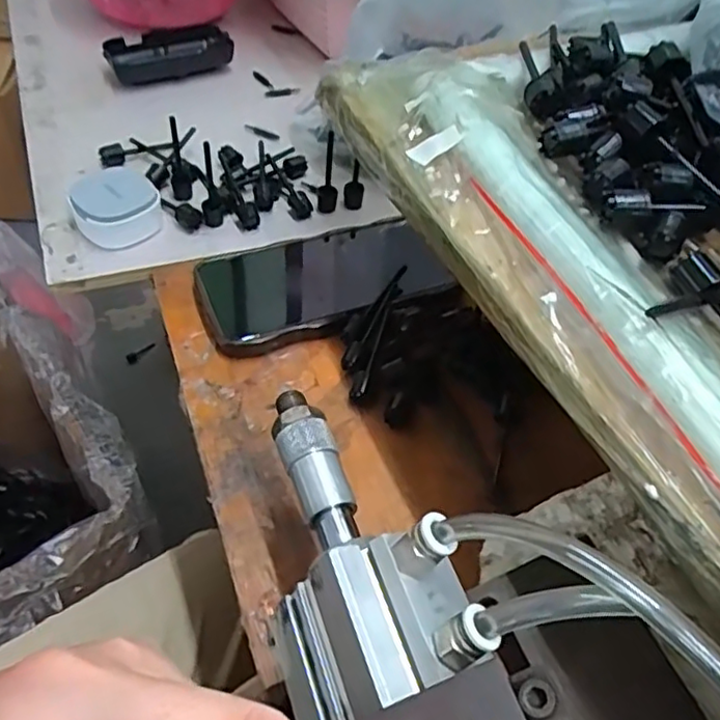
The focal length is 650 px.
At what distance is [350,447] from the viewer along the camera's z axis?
35.3cm

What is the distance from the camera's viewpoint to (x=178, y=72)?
1.857ft

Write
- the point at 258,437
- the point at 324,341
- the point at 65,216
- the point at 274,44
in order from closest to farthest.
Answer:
the point at 258,437 < the point at 324,341 < the point at 65,216 < the point at 274,44

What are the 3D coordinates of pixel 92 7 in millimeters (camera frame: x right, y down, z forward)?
(-247, -325, 603)

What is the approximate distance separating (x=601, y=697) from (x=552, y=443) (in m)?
0.134

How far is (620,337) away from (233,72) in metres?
0.500

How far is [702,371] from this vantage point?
199mm

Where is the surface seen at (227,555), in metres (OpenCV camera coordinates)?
(-0.063, 0.094, 0.313)

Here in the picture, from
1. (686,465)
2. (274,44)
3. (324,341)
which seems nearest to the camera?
(686,465)

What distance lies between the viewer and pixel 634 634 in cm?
24.9

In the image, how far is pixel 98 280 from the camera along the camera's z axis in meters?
0.427

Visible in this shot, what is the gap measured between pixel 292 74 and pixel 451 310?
1.182ft

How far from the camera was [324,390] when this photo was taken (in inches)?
14.83

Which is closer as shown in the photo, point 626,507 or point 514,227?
point 514,227

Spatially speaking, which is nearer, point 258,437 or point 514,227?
point 514,227

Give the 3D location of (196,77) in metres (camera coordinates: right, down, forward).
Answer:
(-0.146, -0.252, 0.582)

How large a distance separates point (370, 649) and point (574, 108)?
232 millimetres

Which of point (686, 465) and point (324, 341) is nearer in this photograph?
point (686, 465)

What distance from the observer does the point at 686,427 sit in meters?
0.191

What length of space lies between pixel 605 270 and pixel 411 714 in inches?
6.08

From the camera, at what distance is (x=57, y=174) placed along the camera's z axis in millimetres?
461

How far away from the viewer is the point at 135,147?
0.502 metres

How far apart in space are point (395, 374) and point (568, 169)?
0.146 meters
